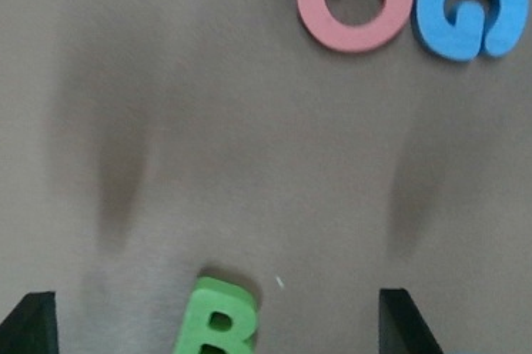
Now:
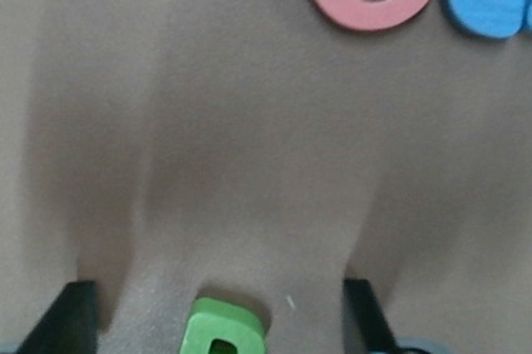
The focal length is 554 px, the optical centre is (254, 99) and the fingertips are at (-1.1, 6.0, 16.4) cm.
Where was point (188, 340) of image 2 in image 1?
[190, 312]
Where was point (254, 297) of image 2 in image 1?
[248, 277]
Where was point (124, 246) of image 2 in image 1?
[135, 230]
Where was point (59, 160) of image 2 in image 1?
[78, 154]
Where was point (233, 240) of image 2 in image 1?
[230, 227]
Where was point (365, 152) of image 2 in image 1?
[347, 154]
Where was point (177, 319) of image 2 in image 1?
[182, 294]
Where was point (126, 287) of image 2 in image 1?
[136, 266]
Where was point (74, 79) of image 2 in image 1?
[94, 85]
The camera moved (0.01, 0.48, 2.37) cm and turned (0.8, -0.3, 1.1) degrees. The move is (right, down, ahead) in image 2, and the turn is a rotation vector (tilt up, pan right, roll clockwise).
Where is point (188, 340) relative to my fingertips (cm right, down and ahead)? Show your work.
Match in image 1: (190, 312)
Lens distortion: small
Without the rotation = (190, 312) rotated by (-0.8, 0.3, -1.1) degrees = (197, 322)
Shift in y = 322 − 340 = -18 px
Pixels from centre = 322 − 99 = 223 px
Depth = (focal length × move down − pixels from centre × move ahead) ÷ shift = (554 × 0.48 − 223 × 2.37) ÷ (-18) = (265.92 − 528.51) ÷ (-18) = -262.59 ÷ (-18) = 14.6 cm
Right of the camera = (x − centre x) × depth ÷ focal length = (188 − 254) × 14.6 ÷ 554 = -1.7 cm
Down from the camera = (y − centre y) × depth ÷ focal length = (340 − 99) × 14.6 ÷ 554 = 6.4 cm
Offset = (right, down, depth) − fingertips = (-1.7, 6.4, 14.6) − (-1.1, 6.0, 16.4) = (-0.6, 0.4, -1.8) cm
Between the fingers? yes
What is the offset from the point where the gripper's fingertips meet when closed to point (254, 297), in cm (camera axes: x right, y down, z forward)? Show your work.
Match in image 1: (248, 277)
Lens distortion: small
Without the rotation = (248, 277) rotated by (-0.8, 0.3, -1.1) degrees = (254, 286)
Shift in y = 286 − 297 = -11 px
Pixels from centre = 286 − 99 = 187 px
Depth = (focal length × move down − pixels from centre × move ahead) ÷ shift = (554 × 0.48 − 187 × 2.37) ÷ (-11) = (265.92 − 443.19) ÷ (-11) = -177.27 ÷ (-11) = 16.1 cm
Right of the camera = (x − centre x) × depth ÷ focal length = (254 − 254) × 16.1 ÷ 554 = 0.0 cm
Down from the camera = (y − centre y) × depth ÷ focal length = (297 − 99) × 16.1 ÷ 554 = 5.8 cm
Offset = (right, down, depth) − fingertips = (0.0, 5.8, 16.1) − (-1.1, 6.0, 16.4) = (1.1, -0.2, -0.3) cm
Between the fingers? yes
